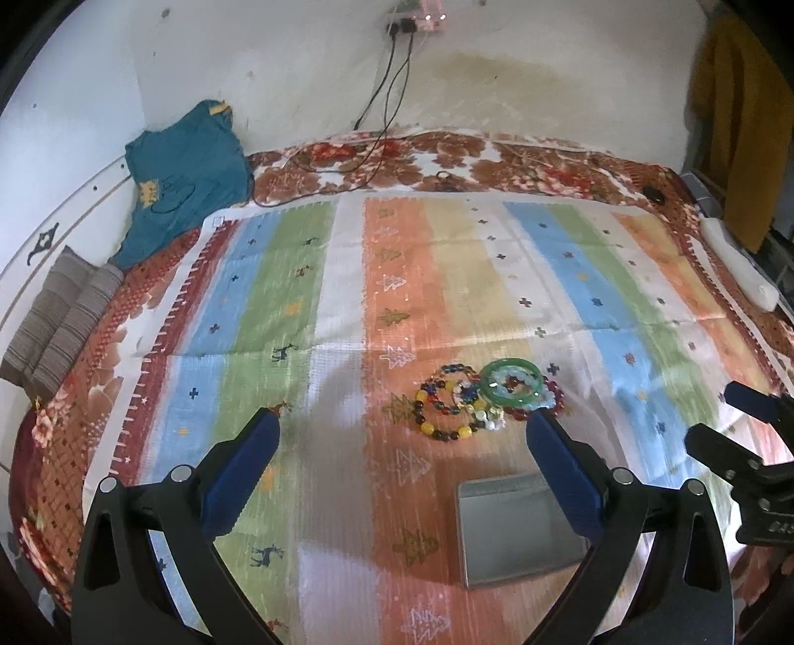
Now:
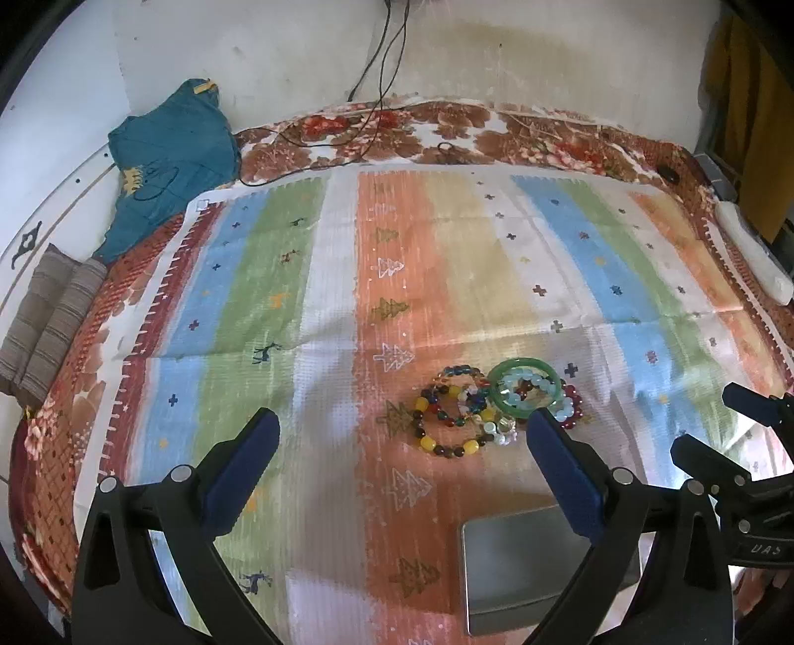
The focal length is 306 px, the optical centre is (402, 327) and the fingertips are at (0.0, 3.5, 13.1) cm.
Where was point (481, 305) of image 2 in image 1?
[474, 315]
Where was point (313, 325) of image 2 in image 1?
[326, 329]
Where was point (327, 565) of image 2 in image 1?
[337, 536]
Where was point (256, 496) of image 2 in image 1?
[271, 475]
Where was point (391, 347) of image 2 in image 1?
[395, 349]
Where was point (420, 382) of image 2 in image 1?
[420, 377]
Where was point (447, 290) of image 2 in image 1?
[444, 302]
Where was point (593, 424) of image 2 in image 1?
[574, 415]
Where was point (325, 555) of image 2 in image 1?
[335, 526]
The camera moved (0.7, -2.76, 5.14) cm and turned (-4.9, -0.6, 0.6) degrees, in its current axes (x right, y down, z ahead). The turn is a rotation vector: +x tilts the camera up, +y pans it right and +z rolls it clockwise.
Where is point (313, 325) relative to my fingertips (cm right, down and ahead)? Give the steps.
Same point in image 1: (326, 329)
Lens distortion: small
With the camera's turn undone = (326, 329) rotated by (4.9, 0.6, -0.6) degrees = (329, 304)
Parallax in y = 304 - 325 = -21 px
Pixels from centre = 304 - 327 = -23 px
Depth = (focal length * move down - pixels from centre * move ahead) / parallax = (306 * (-2.76) - (-23) * 5.14) / (-21) = (-844.56 - (-118.22)) / (-21) = -726.34 / (-21) = 34.6 cm
Right of the camera ≈ -10.4 cm
Down from the camera ≈ -0.3 cm
Offset = (right, down, depth) - fingertips = (-10.4, -0.3, 34.6) - (0.0, 3.5, 13.1) = (-10.4, -3.8, 21.5) cm
Between the fingers? no
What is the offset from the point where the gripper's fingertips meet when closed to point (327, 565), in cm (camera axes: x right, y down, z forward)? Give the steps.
Same point in image 1: (337, 536)
Lens distortion: too large to triangulate
Estimated depth ≈ 19.2 cm
Right of the camera ≈ -6.3 cm
Down from the camera ≈ 19.9 cm
Offset = (right, down, depth) - fingertips = (-6.3, 19.9, 19.2) - (0.0, 3.5, 13.1) = (-6.3, 16.4, 6.1) cm
Between the fingers? no
